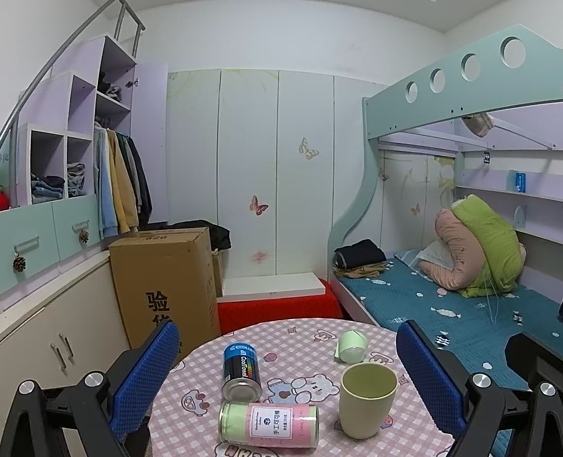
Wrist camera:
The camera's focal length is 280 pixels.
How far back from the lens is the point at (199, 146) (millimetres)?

Approximately 1732 mm.

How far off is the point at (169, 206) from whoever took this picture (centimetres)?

Approximately 176.5 cm.

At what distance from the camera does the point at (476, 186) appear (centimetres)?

Approximately 175.8 cm.

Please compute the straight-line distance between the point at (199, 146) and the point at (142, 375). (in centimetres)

Approximately 183.4 cm.

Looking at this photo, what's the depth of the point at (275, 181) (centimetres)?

Approximately 184.7 cm.

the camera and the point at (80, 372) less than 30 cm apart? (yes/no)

No.

